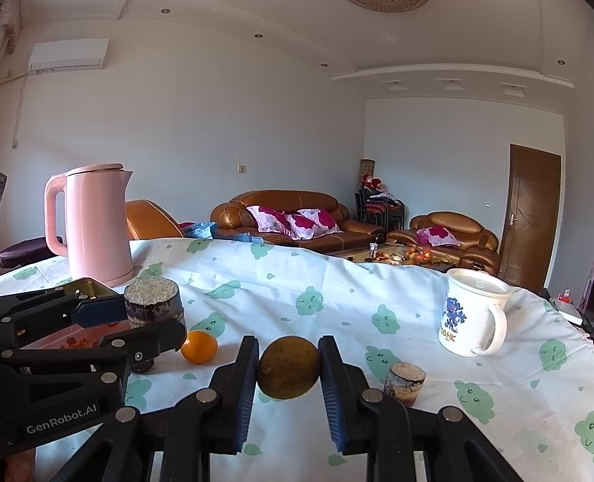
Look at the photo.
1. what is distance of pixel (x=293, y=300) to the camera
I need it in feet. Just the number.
1.4
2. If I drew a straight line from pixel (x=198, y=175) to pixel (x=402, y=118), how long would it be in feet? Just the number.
11.4
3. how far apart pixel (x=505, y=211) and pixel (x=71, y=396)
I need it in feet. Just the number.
14.4
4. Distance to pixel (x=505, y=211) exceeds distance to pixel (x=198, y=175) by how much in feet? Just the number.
1.3
